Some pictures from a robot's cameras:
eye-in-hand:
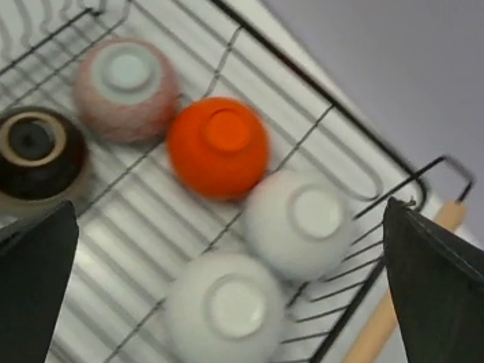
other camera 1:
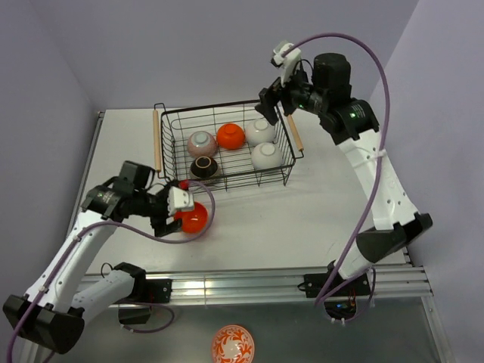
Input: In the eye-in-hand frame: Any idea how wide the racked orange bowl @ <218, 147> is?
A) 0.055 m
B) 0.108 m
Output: B
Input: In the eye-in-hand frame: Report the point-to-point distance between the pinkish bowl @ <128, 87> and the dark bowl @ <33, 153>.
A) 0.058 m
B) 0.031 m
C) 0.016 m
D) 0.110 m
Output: D
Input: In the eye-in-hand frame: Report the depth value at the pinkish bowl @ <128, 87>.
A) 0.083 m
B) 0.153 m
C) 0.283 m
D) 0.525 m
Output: D
